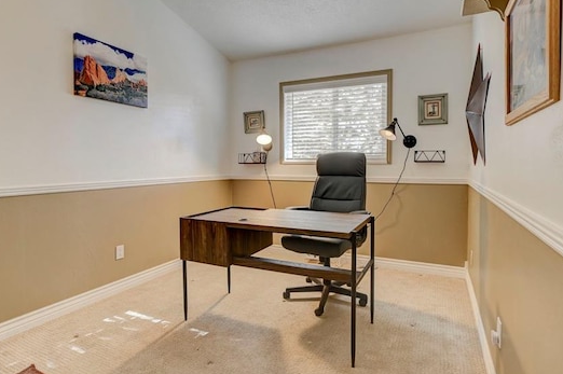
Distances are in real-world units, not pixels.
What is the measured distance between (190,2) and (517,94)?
9.68 ft

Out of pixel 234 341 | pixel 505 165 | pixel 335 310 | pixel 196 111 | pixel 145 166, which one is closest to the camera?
pixel 505 165

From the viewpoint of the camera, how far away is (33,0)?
2145 millimetres

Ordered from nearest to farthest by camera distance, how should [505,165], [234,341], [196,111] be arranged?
[505,165]
[234,341]
[196,111]

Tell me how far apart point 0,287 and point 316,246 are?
202cm

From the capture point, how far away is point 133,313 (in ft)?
7.92

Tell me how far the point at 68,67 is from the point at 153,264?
1.84 m

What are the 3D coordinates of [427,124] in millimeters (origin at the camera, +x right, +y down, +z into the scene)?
(1438, -616, 3131)

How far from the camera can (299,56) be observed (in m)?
3.72

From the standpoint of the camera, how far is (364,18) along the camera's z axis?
2994 millimetres

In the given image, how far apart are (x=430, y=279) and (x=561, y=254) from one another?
98.1 inches

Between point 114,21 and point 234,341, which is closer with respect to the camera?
point 234,341

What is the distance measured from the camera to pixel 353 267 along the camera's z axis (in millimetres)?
1744

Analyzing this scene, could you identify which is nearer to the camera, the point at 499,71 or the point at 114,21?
the point at 499,71

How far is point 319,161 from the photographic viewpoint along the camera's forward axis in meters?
2.90

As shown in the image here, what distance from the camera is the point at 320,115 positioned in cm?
370

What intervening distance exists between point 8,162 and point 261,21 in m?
2.43

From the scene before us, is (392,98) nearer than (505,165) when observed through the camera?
No

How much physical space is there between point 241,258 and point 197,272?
138cm

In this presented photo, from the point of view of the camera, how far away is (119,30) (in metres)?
2.72

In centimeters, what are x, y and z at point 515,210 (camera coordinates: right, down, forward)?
(85, 9, 116)

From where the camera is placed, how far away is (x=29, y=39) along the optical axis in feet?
6.98

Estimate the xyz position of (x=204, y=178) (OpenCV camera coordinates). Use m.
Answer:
(-0.90, -0.10, 3.78)
